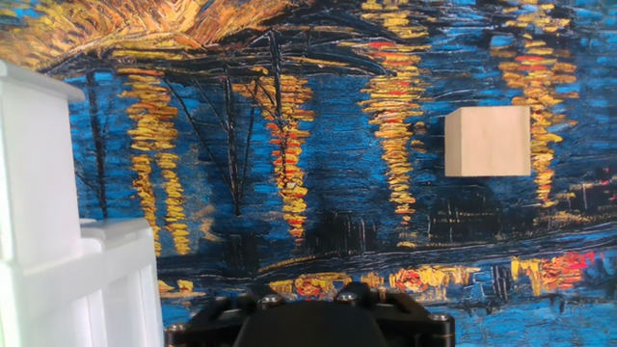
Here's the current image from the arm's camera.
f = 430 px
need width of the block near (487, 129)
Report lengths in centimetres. 7.4 cm
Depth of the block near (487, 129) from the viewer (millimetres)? 381 mm
